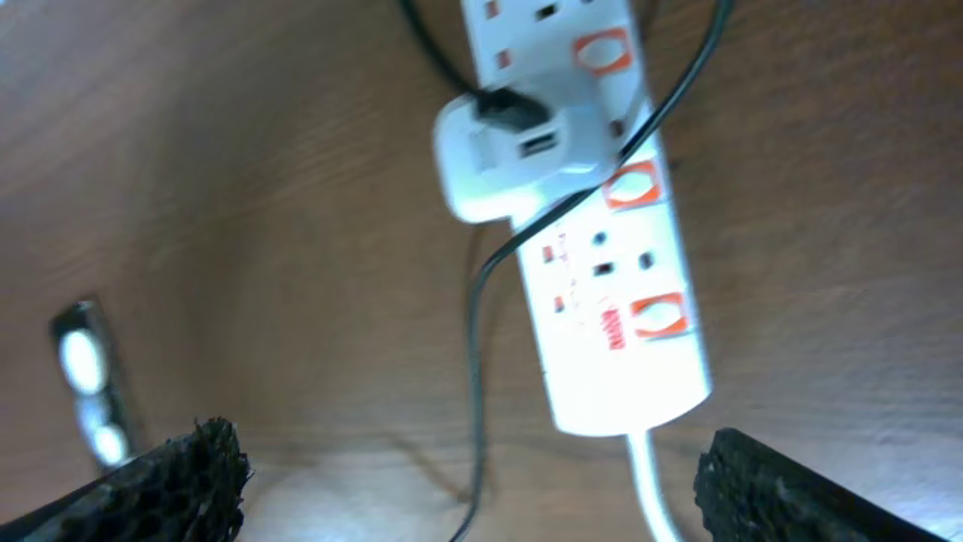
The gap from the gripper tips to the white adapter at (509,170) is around 11.2 centimeters.
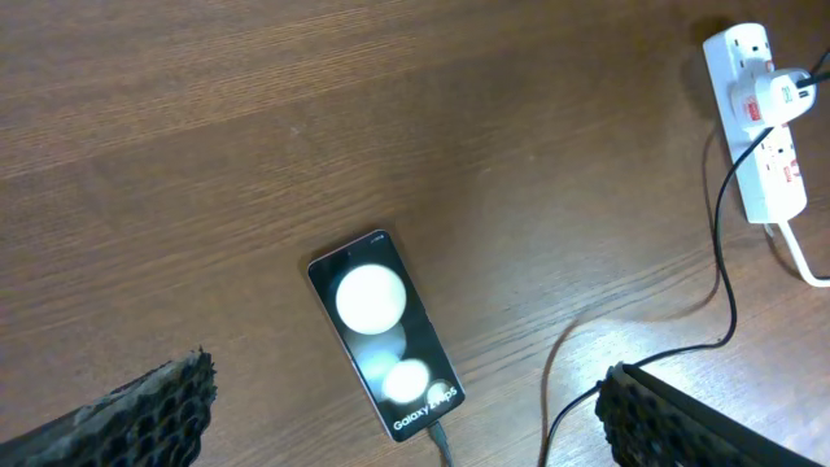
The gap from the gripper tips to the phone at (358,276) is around 24.1 centimeters.
